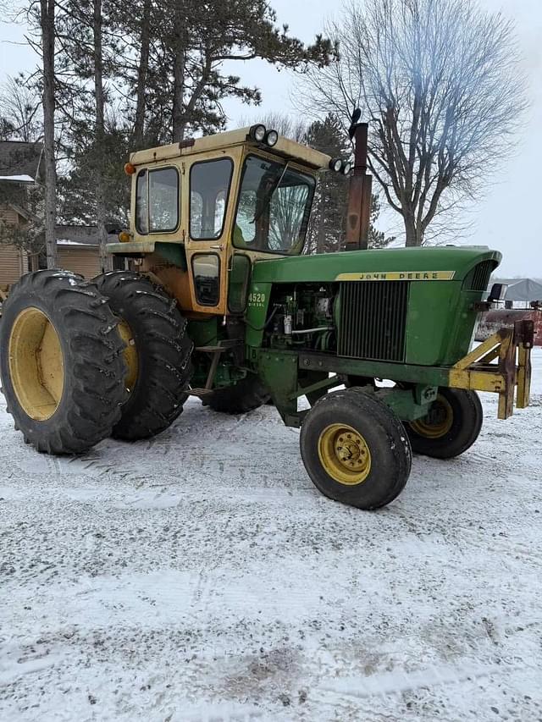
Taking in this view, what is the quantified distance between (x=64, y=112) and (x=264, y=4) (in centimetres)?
545

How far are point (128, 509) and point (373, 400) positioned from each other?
1.70m

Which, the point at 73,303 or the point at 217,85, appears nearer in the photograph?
the point at 73,303

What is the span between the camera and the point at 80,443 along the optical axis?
12.7 feet

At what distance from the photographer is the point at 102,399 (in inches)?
148

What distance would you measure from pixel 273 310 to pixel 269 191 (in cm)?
101

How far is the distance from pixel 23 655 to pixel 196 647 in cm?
66

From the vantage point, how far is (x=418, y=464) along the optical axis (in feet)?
13.7

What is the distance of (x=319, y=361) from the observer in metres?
3.92

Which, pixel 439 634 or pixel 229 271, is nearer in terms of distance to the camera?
pixel 439 634

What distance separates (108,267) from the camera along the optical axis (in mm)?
14836

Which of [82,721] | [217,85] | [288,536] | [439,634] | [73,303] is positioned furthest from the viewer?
[217,85]

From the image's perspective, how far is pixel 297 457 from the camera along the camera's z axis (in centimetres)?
430

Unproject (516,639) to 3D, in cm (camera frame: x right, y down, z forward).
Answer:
(102, 115, 210)

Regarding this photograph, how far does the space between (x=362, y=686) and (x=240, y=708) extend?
0.45 meters

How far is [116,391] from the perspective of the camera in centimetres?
383

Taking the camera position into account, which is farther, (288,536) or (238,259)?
(238,259)

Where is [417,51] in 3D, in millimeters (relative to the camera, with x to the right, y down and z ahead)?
(3908, -8291, 13586)

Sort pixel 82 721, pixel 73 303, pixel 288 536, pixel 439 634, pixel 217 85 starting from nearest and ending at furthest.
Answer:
pixel 82 721, pixel 439 634, pixel 288 536, pixel 73 303, pixel 217 85

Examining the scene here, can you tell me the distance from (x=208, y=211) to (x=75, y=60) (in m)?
10.8

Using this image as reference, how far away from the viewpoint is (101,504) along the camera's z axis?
3.25 meters

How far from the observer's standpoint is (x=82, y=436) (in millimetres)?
3826

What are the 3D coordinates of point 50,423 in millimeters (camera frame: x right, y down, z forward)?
(-1728, 491, 3979)
